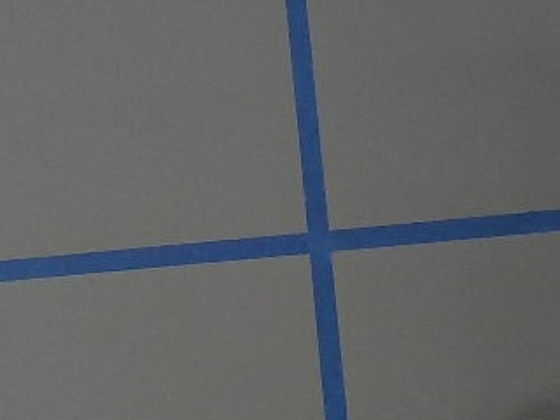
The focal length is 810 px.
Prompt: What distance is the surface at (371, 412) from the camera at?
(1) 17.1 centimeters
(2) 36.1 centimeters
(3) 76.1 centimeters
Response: (2)

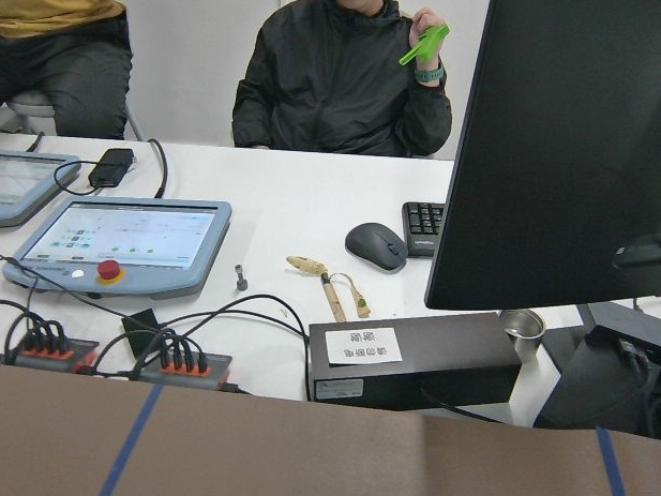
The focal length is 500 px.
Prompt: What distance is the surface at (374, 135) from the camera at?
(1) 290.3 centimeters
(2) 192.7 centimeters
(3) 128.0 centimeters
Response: (3)

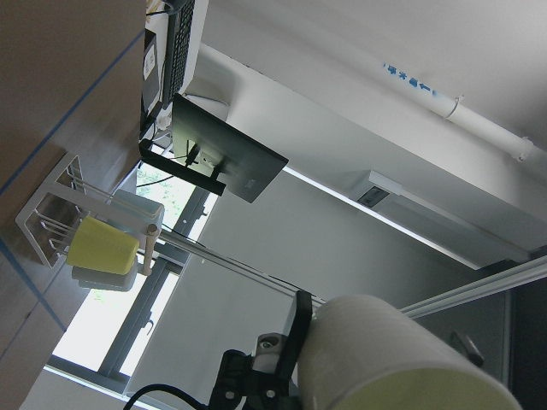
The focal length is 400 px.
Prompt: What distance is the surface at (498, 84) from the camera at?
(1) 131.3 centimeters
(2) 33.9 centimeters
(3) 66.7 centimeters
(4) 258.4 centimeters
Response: (4)

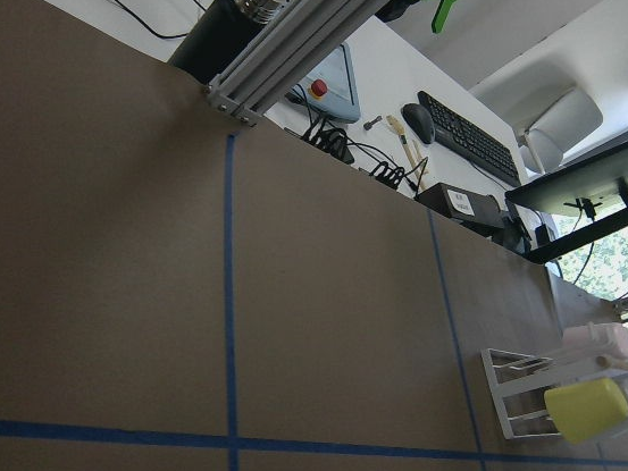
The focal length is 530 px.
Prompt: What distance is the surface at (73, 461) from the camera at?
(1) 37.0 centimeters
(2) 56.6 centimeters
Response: (1)

